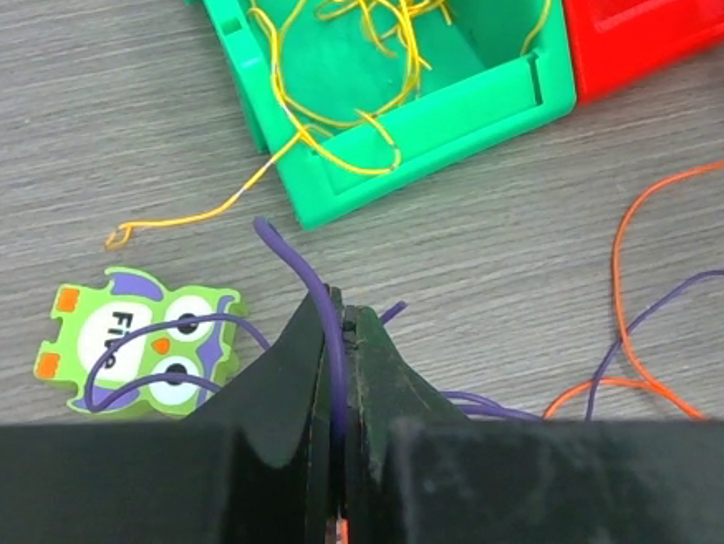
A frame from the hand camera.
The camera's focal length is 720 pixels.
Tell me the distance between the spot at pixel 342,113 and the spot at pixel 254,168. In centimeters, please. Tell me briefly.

Between the spot at pixel 342,113 and the spot at pixel 254,168, the distance is 4.6cm.

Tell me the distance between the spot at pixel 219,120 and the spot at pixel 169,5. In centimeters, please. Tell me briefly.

Between the spot at pixel 219,120 and the spot at pixel 169,5, the distance is 7.1cm.

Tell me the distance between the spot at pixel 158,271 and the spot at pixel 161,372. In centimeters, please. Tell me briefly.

Between the spot at pixel 158,271 and the spot at pixel 161,372, the distance is 5.1cm.

